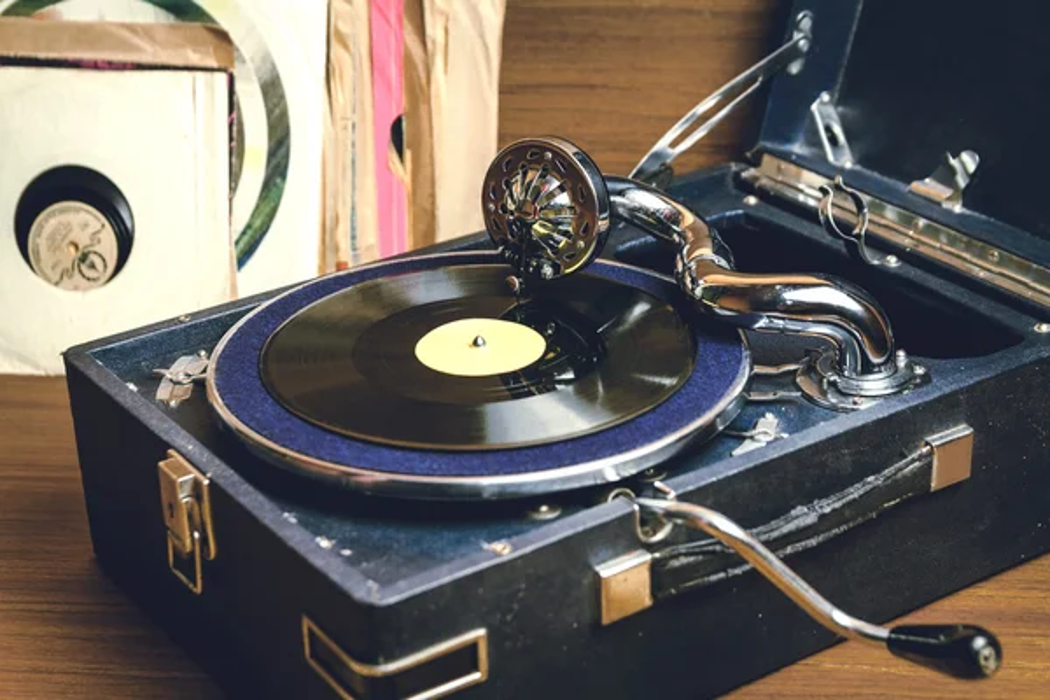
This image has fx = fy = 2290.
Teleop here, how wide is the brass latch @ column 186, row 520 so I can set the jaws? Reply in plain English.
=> The true width of the brass latch @ column 186, row 520 is 21mm.
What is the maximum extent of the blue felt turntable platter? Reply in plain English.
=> Measured end to end, the blue felt turntable platter is approximately 236mm.
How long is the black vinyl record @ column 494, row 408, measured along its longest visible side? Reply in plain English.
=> The real-world length of the black vinyl record @ column 494, row 408 comes to approximately 204mm.
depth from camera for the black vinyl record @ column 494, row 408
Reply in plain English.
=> The black vinyl record @ column 494, row 408 sits 1047mm from the camera.
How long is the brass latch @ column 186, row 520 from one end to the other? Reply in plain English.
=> The overall length of the brass latch @ column 186, row 520 works out to 65mm.
